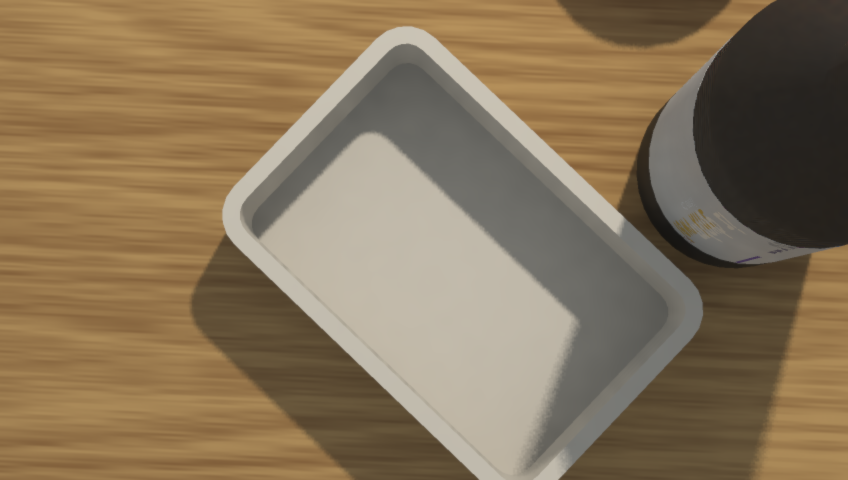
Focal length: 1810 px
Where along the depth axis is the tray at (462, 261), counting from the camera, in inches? about 28.0 inches
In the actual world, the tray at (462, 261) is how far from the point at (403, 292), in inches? about 1.0 inches
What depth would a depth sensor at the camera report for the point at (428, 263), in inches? about 28.0 inches
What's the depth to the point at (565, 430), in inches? about 27.8 inches
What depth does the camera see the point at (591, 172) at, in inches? about 28.2 inches
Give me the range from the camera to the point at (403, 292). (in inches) about 28.0 inches
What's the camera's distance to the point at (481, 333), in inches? about 27.9 inches
